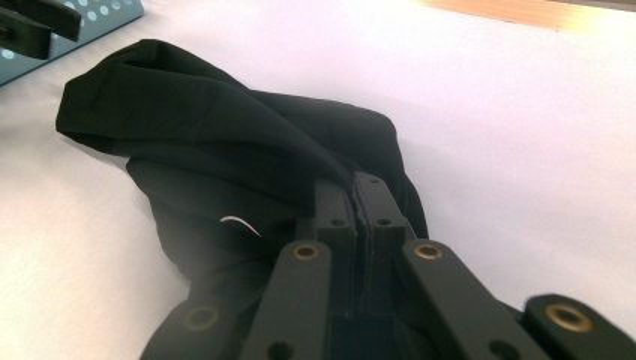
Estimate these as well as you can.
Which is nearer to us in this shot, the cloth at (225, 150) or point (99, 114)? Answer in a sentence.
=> Between the cloth at (225, 150) and point (99, 114), the one more in the foreground is the cloth at (225, 150).
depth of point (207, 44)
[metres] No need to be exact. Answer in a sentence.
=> The distance from the camera to point (207, 44) is 0.33 metres.
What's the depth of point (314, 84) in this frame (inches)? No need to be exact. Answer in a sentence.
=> Point (314, 84) appears at a camera distance of 10 inches.
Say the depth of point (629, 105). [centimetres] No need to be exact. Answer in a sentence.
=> Point (629, 105) lies at roughly 21 centimetres from the camera.
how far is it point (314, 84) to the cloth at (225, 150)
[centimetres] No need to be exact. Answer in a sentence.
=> A straight line from point (314, 84) to the cloth at (225, 150) would be 12 centimetres long.
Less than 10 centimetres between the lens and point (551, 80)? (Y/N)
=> N
